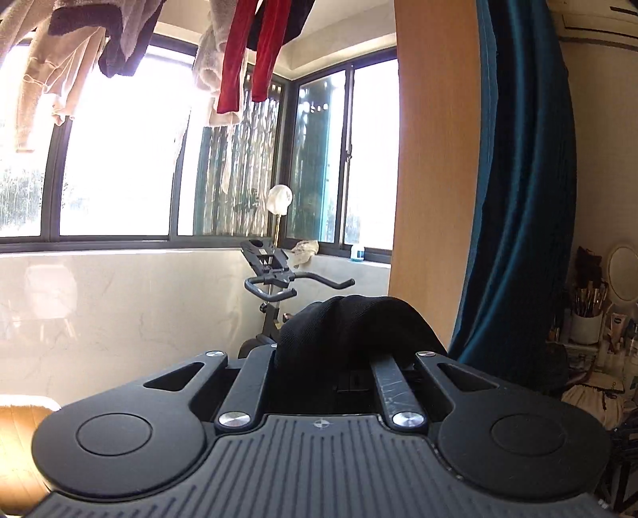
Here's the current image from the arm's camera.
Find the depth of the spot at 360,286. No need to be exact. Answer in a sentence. The camera sees the spot at 360,286 at a depth of 1.5 m.
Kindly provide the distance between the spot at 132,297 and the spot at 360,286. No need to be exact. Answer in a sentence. As the crow flies, the spot at 132,297 to the spot at 360,286 is 1.2 m.
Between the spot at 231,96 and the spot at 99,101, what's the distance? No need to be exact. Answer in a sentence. Between the spot at 231,96 and the spot at 99,101, the distance is 1.1 m.
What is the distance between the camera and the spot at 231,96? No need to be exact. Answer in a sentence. Looking through the camera, the spot at 231,96 is about 0.8 m away.
